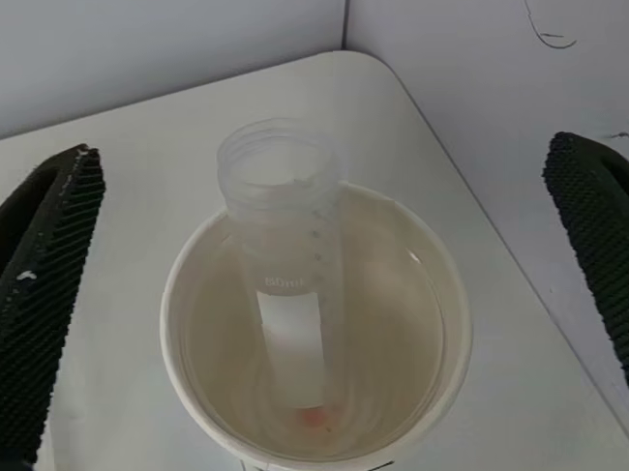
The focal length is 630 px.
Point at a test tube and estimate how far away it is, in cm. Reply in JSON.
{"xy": [277, 267], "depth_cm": 17.3}
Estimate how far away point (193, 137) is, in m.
0.31
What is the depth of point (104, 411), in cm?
23.5
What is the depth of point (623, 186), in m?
0.10
